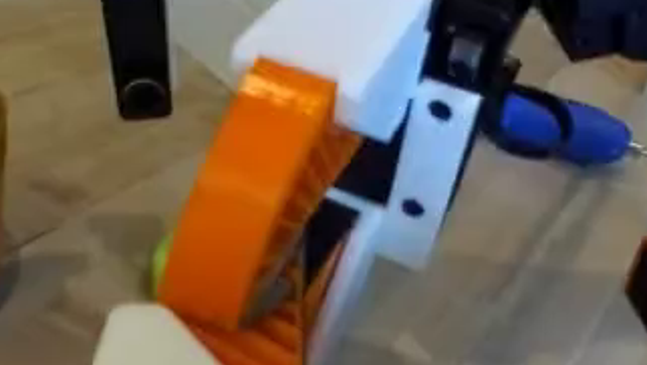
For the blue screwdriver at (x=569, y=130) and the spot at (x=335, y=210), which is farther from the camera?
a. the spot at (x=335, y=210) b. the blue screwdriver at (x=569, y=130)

b

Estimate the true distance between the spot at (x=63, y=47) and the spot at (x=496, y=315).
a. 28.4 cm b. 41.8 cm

b

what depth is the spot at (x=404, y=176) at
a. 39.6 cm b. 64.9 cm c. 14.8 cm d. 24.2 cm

d

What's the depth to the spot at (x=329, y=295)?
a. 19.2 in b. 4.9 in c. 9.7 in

c

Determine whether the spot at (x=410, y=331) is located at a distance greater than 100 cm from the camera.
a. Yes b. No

b

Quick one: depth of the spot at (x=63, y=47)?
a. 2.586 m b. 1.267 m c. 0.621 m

c

